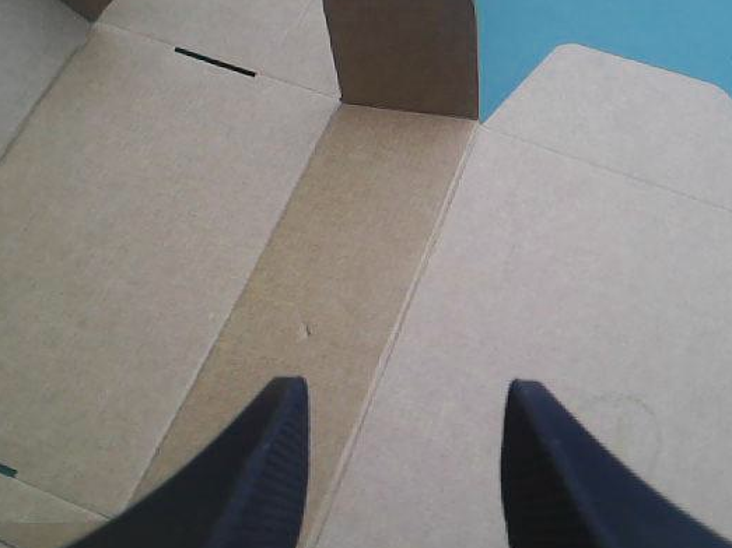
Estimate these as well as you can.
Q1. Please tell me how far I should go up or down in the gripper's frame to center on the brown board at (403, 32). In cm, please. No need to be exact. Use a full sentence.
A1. To bring the jaws onto the brown board at (403, 32) vertically in the wrist view, the gripper should travel 5 cm up.

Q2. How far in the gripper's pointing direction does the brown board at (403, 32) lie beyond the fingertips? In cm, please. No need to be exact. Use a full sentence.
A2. Moving straight along its axis, the tool tip reaches the level of the brown board at (403, 32) after 34 cm.

